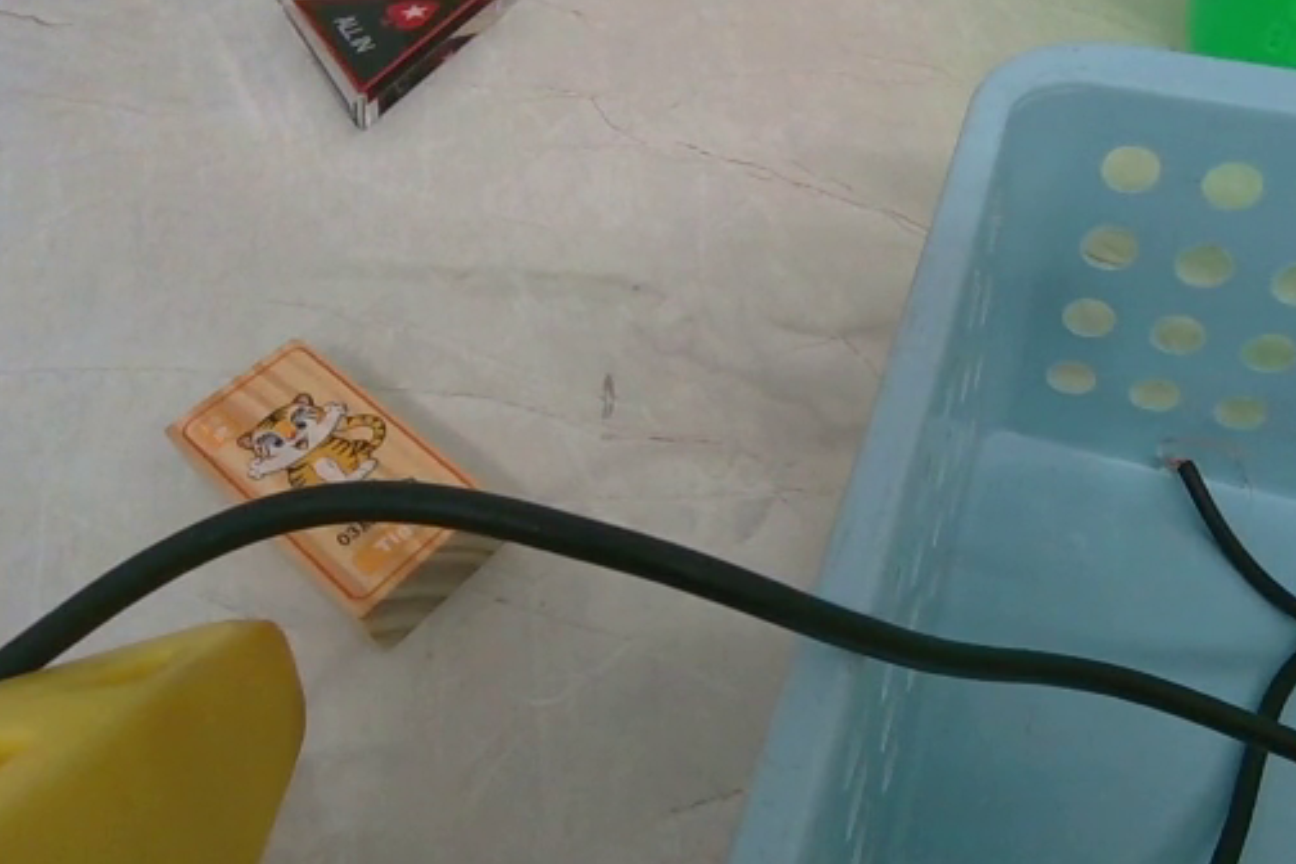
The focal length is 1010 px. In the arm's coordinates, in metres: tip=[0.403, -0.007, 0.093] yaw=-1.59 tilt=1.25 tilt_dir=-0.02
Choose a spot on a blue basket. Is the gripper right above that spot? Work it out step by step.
Blue basket: at (1099, 330)
Going straight down, the gripper lands at: (804, 678)
Gap right in the picture ≈ 0.052 m
Gap up in the picture ≈ 0.077 m
Picture right, in the arm's axes = (cos(yaw), sin(yaw)) = (cos(-1.59), sin(-1.59)) = (-0.019, -1.000)
Picture up, in the arm's axes = (-sin(yaw), cos(yaw)) = (1.000, -0.019)
Move = gap right × picture right + gap up × picture up = 0.052 × (-0.019, -1.000) + 0.077 × (1.000, -0.019) = (0.076, -0.053) m
New position = tip + move = (0.403, -0.007) + (0.076, -0.053) = (0.479, -0.060) m
Length of the move = √(0.076² + (-0.053)²) = 0.093 m
Lined up (within 0.02 m)? 0.093 ≥ 0.02, so no
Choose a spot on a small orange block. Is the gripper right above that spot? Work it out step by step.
Small orange block: at (291, 423)
Going straight down, the gripper lands at: (804, 678)
Gap right in the picture ≈ -0.092 m
Gap up in the picture ≈ 0.073 m
Picture right, in the arm's axes = (cos(yaw), sin(yaw)) = (cos(-1.59), sin(-1.59)) = (-0.019, -1.000)
Picture up, in the arm's axes = (-sin(yaw), cos(yaw)) = (1.000, -0.019)
Move = gap right × picture right + gap up × picture up = -0.092 × (-0.019, -1.000) + 0.073 × (1.000, -0.019) = (0.075, 0.091) m
New position = tip + move = (0.403, -0.007) + (0.075, 0.091) = (0.478, 0.084) m
Length of the move = √(0.075² + 0.091²) = 0.118 m
Lined up (within 0.02 m)? 0.118 ≥ 0.02, so no
